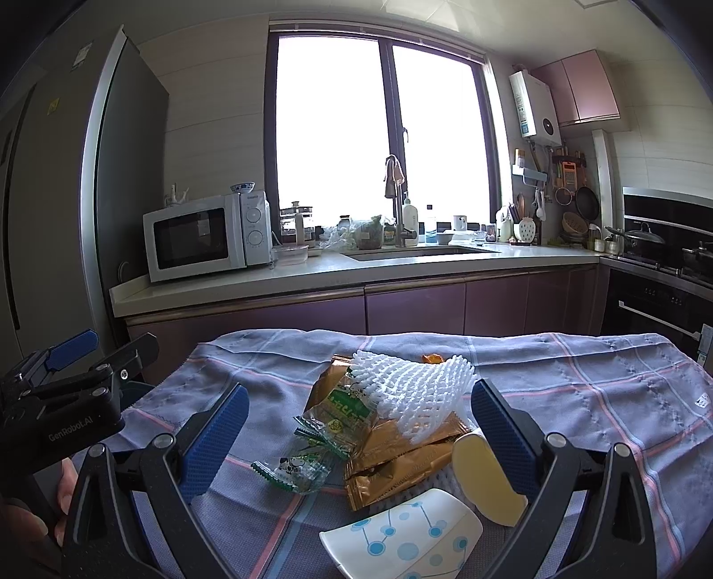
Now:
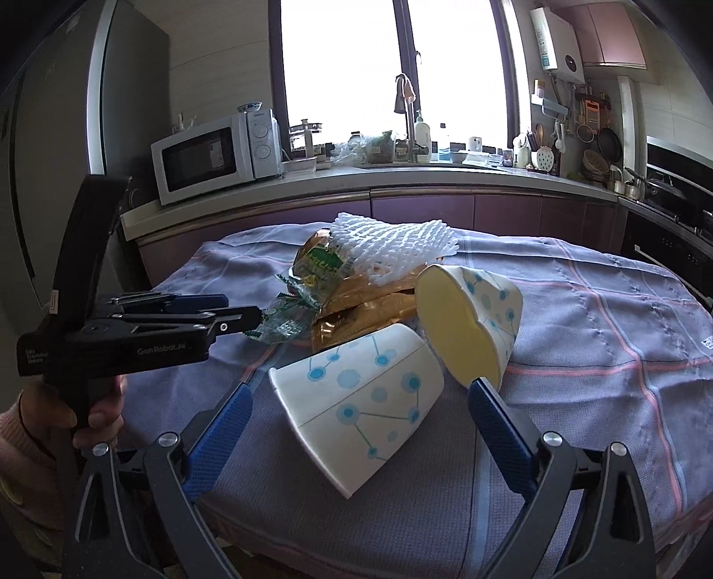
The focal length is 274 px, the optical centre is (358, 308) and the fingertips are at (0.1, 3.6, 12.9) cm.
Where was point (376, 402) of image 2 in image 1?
[434, 566]
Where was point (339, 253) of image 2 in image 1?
[363, 399]
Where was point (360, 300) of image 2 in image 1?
[392, 454]
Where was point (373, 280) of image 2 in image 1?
[407, 438]
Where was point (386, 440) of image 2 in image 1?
out of view
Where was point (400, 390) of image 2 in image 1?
[452, 552]
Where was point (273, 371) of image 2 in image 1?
[325, 537]
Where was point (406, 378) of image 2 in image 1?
[456, 542]
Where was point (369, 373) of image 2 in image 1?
[425, 544]
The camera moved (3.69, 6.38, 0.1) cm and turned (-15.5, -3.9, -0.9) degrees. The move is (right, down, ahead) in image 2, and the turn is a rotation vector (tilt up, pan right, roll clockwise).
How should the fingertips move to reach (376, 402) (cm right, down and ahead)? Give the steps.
Match in image 1: (434, 566)
Lens distortion: too large to triangulate
Estimated depth ≈ 12.0 cm
Right of the camera ≈ 0.8 cm
Down from the camera ≈ 4.3 cm
From the fingertips = (right, down, depth) - fingertips = (0.8, 4.3, 12.0) - (0.1, 3.6, 12.9) = (0.7, 0.7, -0.9) cm
Between the fingers? yes
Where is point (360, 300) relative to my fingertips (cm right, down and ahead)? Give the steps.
Match in image 1: (392, 454)
Lens distortion: too large to triangulate
Estimated depth ≈ 20.3 cm
Right of the camera = (x - centre x) * depth / focal length = (360 - 358) * 20.3 / 274 = 0.1 cm
Down from the camera = (y - centre y) * depth / focal length = (300 - 308) * 20.3 / 274 = -0.6 cm
From the fingertips = (right, down, depth) - fingertips = (0.1, -0.6, 20.3) - (0.1, 3.6, 12.9) = (0.0, -4.2, 7.4) cm
Between the fingers? no
